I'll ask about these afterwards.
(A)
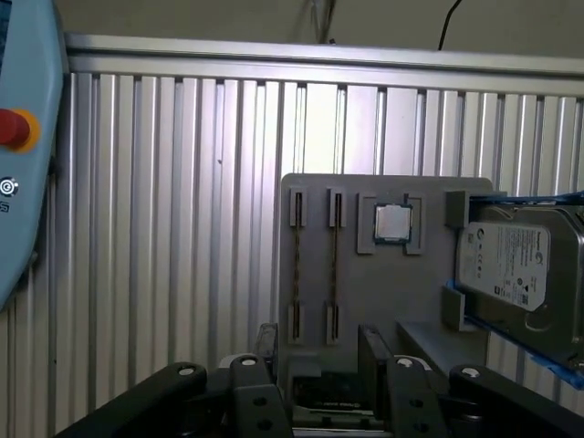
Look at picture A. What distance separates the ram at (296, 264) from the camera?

Around 35 centimetres

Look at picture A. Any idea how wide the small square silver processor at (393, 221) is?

Around 3 centimetres

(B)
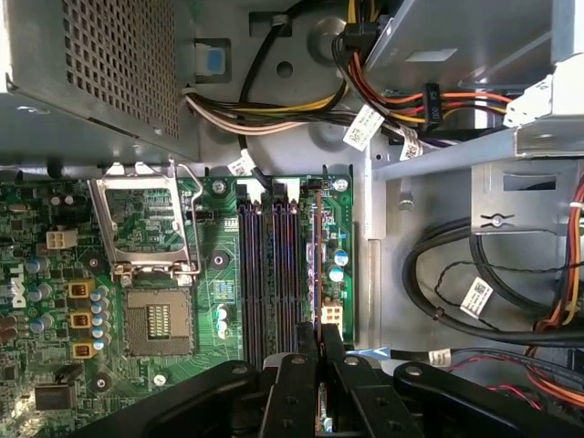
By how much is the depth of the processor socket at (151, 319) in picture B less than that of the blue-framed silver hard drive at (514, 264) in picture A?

4 centimetres

